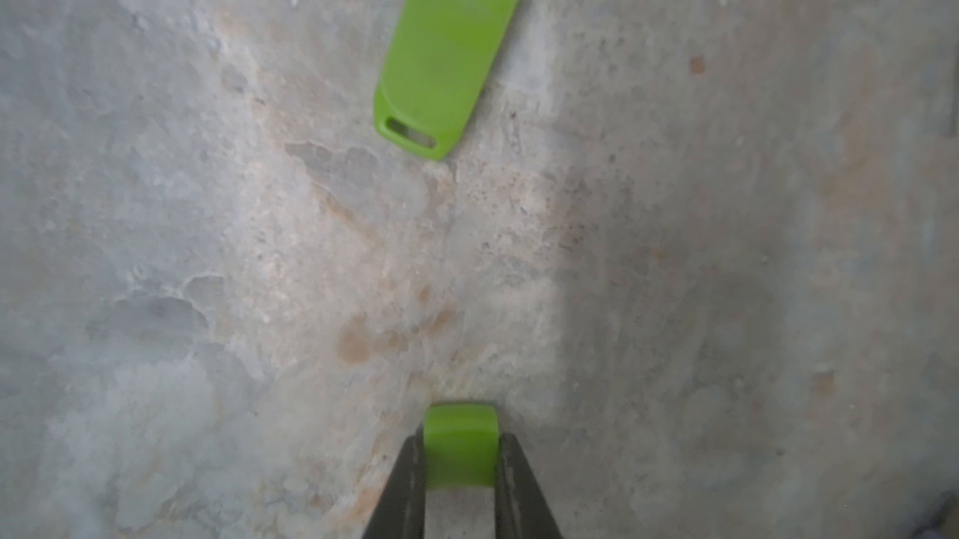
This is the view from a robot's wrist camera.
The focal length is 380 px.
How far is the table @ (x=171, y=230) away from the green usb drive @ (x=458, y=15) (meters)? approximately 0.074 meters
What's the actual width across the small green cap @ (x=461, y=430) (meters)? approximately 0.017 meters
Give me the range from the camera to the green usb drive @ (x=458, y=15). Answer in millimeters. approximately 70 millimeters
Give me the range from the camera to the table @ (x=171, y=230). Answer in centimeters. approximately 8.3 centimeters
